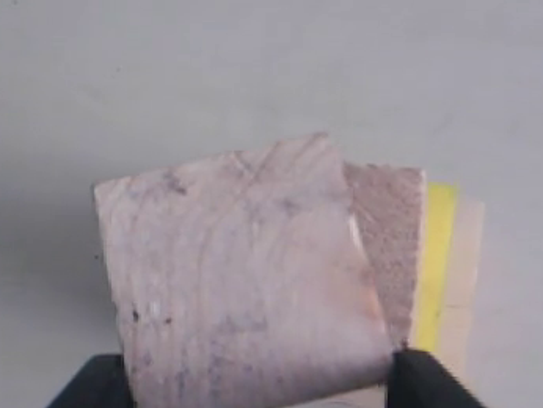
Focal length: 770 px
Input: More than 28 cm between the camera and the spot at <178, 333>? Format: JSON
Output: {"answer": false}
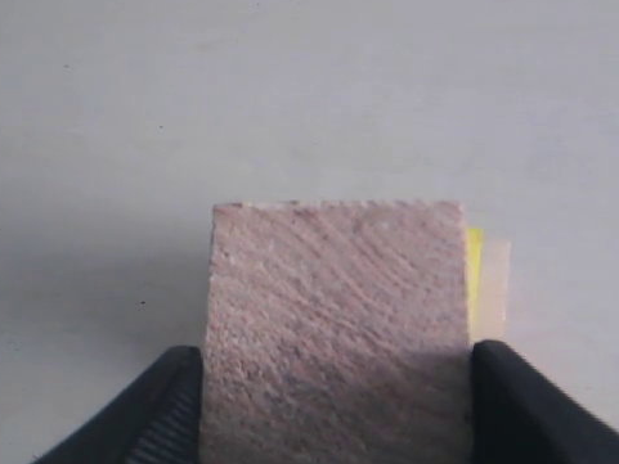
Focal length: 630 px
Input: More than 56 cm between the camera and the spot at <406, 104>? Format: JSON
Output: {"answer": false}
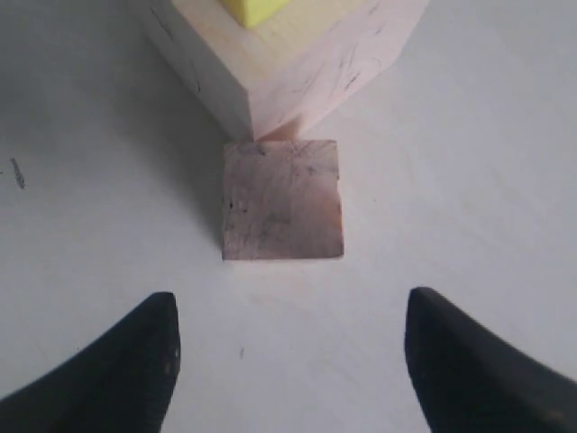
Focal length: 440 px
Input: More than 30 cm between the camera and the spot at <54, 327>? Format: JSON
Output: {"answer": false}
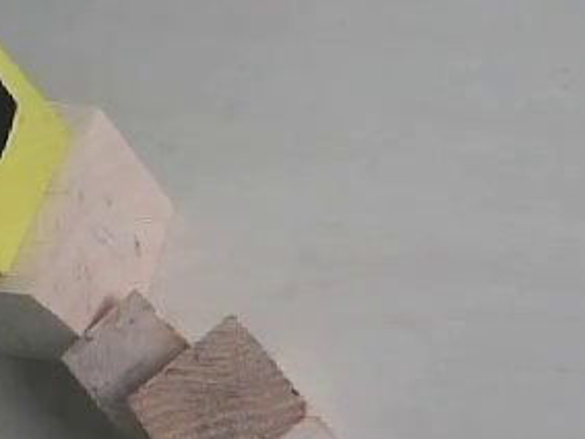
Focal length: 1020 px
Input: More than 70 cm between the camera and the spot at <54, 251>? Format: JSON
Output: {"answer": false}
